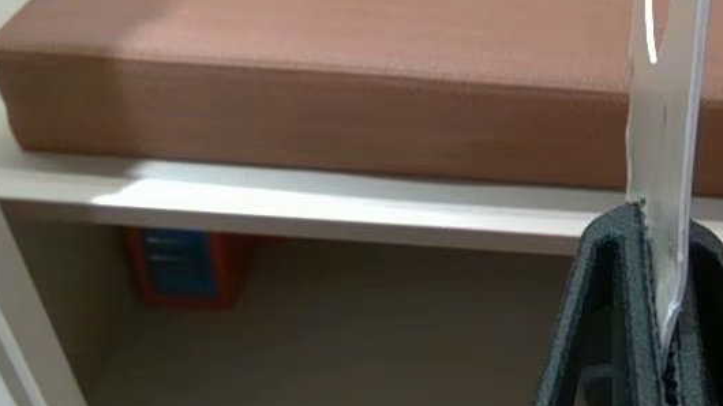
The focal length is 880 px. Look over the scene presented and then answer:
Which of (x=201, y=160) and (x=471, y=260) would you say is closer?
(x=201, y=160)

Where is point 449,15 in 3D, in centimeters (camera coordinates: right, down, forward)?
(7.0, -14.3, 68.8)

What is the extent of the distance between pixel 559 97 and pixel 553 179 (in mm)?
67

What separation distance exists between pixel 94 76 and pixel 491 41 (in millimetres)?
285

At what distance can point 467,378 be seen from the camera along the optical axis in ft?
3.211

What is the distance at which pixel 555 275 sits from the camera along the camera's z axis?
1.092 meters

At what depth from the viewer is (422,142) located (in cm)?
65.3

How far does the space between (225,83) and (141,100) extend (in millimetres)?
68

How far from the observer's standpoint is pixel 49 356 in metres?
0.705

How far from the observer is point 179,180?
27.48 inches

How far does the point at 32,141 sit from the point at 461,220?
0.339 m

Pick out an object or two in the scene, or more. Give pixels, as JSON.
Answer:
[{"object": "sign", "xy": [673, 64]}]

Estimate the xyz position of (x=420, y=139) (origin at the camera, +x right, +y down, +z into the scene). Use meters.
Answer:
(0.046, -0.045, 0.652)

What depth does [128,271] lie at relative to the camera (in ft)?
3.648

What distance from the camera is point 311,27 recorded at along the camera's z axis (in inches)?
26.78

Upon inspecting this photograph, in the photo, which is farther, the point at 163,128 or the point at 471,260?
the point at 471,260

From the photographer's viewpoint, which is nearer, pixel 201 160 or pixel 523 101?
pixel 523 101

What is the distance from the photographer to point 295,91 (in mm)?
657
